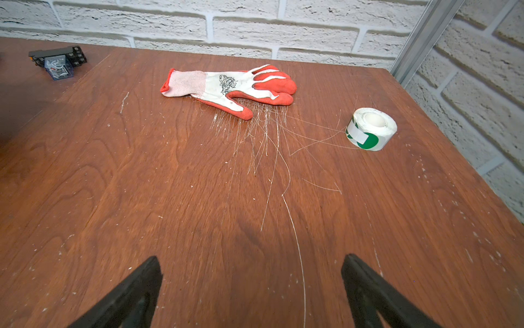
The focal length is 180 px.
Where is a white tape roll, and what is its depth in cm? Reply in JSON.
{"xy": [370, 127], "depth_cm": 23.4}
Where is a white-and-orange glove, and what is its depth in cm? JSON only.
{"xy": [229, 86], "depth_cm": 30.6}
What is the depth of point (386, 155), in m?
0.245
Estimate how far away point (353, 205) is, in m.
0.197
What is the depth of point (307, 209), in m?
0.191
